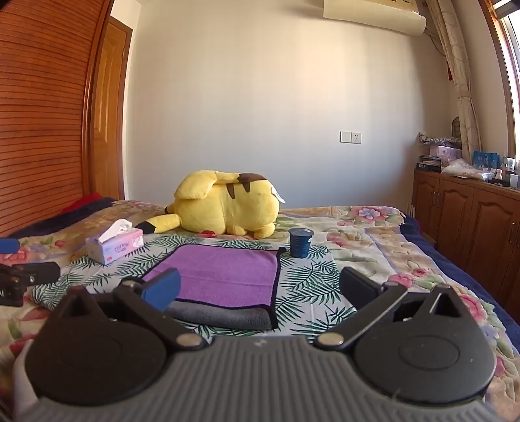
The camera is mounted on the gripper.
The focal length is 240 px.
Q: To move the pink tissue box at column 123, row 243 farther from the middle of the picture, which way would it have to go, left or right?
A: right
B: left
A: B
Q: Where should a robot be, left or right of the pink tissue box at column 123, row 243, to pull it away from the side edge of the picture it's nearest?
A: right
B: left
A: A
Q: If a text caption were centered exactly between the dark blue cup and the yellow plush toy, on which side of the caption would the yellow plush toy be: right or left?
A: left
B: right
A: A
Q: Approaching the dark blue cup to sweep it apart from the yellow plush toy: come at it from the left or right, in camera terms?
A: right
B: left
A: B
